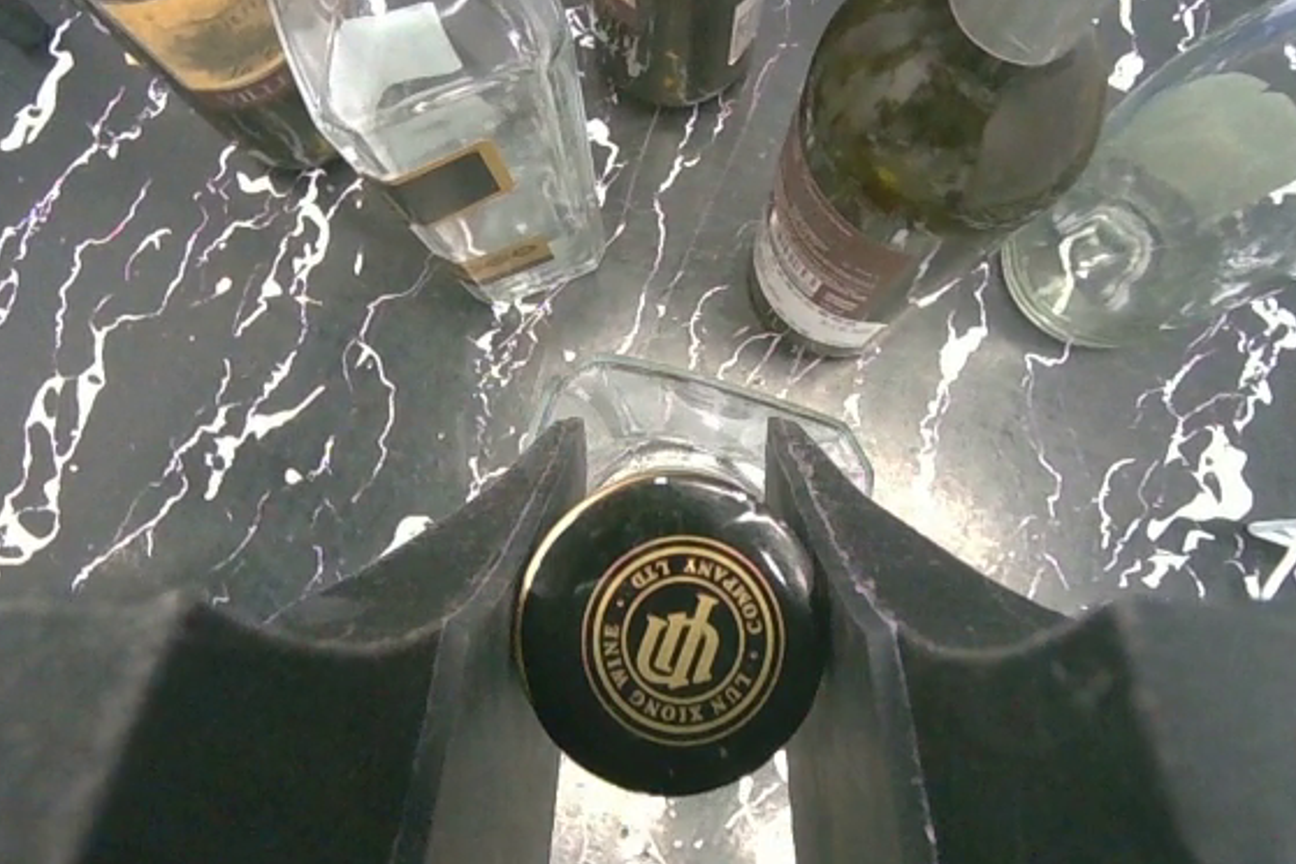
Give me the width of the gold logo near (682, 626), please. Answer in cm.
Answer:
About 2.1 cm
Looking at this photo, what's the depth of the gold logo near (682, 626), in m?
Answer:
About 0.098 m
